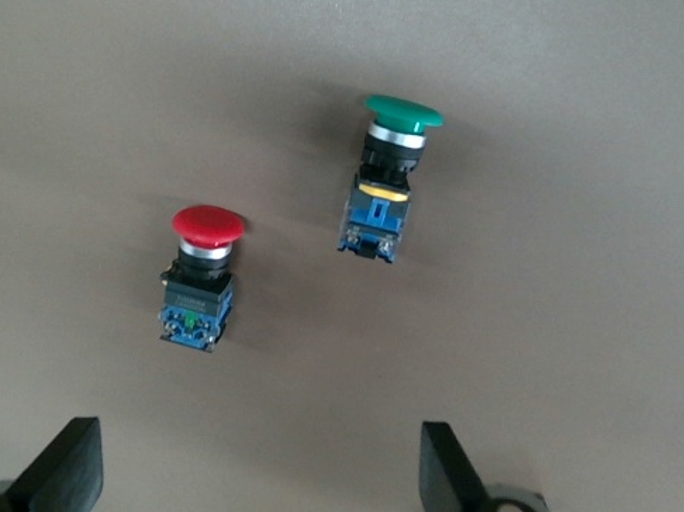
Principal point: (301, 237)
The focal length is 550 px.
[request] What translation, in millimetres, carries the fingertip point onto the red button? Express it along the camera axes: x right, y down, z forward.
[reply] (-41, -65, 130)
